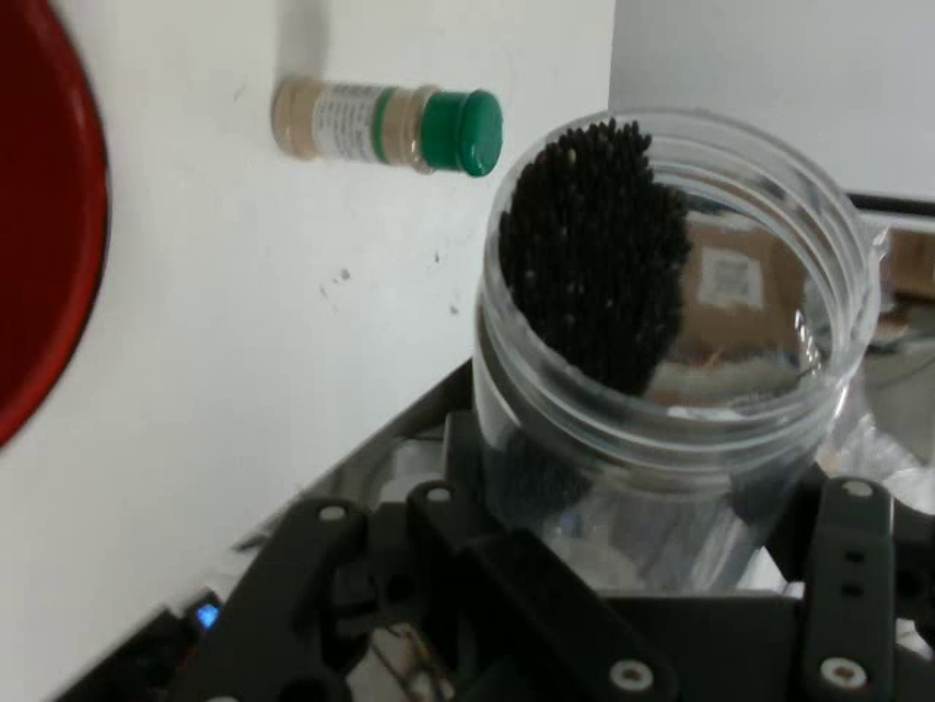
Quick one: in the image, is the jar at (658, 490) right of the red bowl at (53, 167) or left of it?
Right
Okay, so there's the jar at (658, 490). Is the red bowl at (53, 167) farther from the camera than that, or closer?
Farther
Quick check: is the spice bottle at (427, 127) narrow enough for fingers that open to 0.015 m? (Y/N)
N
